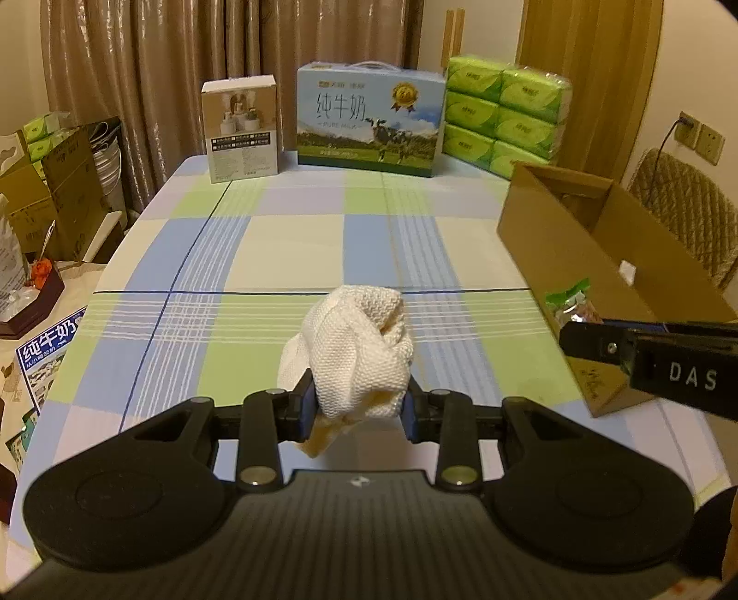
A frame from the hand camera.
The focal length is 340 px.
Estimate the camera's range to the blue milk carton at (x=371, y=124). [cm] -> 60.1 cm.
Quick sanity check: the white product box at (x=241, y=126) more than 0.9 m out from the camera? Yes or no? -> No.
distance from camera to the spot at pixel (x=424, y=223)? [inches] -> 21.2 in.
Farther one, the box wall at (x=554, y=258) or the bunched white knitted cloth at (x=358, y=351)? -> The box wall.
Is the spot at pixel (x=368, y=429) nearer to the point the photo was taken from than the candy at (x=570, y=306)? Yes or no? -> No.
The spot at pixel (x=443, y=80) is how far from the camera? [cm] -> 53.7 cm.
